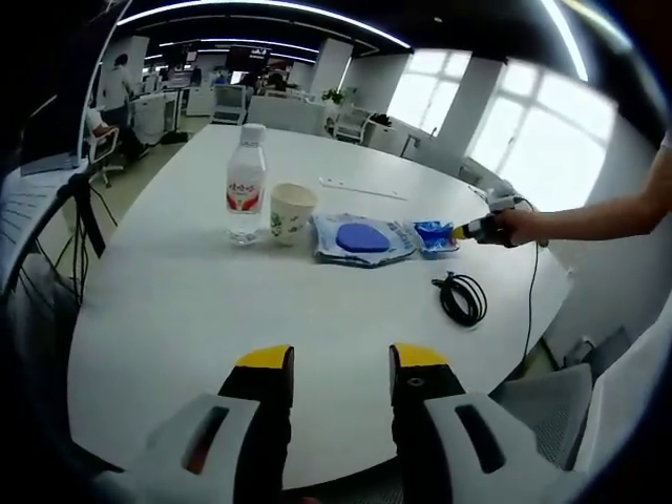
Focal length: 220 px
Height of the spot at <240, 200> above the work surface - 80 mm
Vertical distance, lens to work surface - 233 mm
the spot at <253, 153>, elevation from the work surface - 141 mm
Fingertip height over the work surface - 120 mm
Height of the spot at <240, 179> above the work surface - 109 mm
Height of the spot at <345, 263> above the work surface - 0 mm
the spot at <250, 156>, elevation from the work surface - 138 mm
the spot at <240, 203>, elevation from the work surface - 76 mm
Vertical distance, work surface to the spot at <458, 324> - 0 mm
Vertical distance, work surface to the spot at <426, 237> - 27 mm
